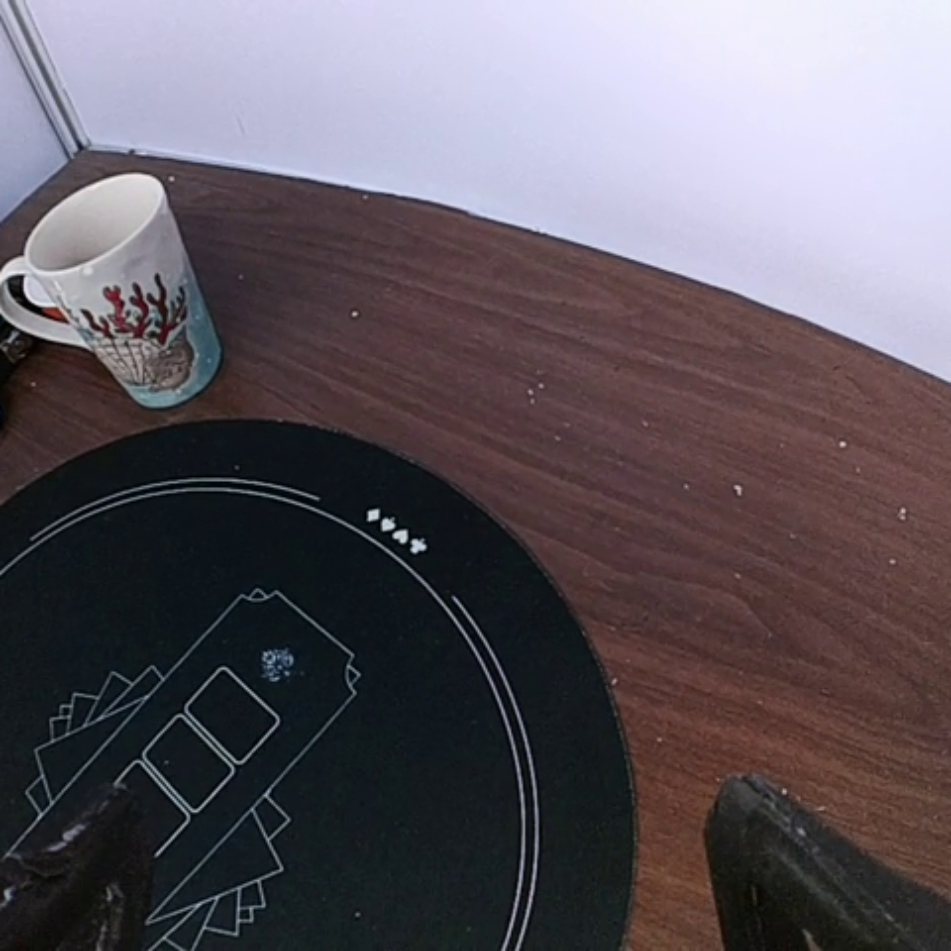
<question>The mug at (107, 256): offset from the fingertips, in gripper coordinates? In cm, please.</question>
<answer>17.0 cm left, 6.5 cm up, 28.1 cm forward</answer>
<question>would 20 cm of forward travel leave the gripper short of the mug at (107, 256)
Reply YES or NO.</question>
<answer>YES</answer>
